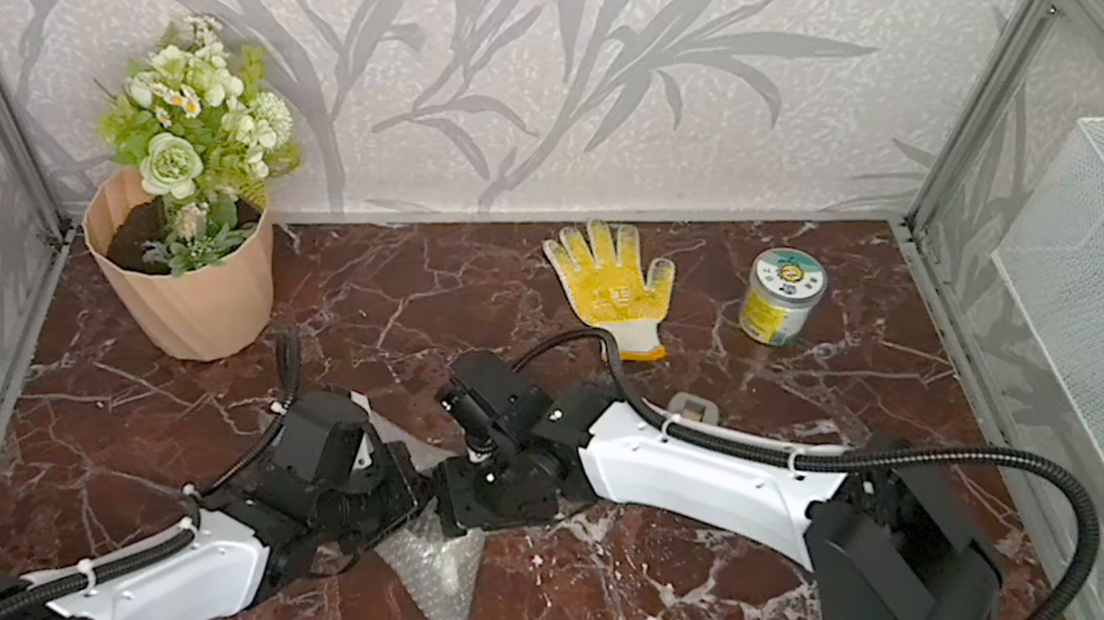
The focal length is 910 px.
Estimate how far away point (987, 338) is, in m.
1.15
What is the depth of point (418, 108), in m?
1.14
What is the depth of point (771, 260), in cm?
107.1
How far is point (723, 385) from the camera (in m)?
1.07
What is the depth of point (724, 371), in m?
1.08
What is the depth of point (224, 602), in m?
0.61
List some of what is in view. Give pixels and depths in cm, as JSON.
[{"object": "green white artificial flowers", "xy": [194, 114], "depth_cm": 91.7}, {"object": "beige ribbed flower pot", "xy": [214, 314], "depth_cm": 98.3}]
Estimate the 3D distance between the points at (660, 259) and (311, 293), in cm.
45.2
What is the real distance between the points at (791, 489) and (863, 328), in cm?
67.1
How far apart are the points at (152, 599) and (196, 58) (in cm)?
58.8
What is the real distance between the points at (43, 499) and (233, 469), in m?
0.38
